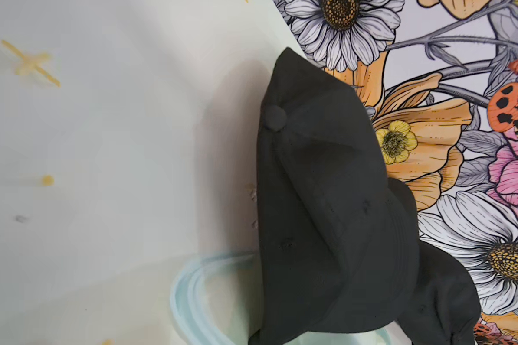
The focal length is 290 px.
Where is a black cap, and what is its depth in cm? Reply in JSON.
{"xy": [338, 216], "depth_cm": 16.7}
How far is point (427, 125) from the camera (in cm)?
36.2
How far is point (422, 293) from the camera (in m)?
0.293
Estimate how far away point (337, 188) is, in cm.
17.2
